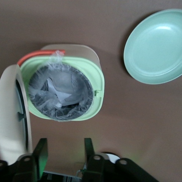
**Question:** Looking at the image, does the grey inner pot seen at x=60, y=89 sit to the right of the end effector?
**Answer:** No.

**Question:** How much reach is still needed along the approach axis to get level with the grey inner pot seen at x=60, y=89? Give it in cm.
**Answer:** 15.8 cm or so.

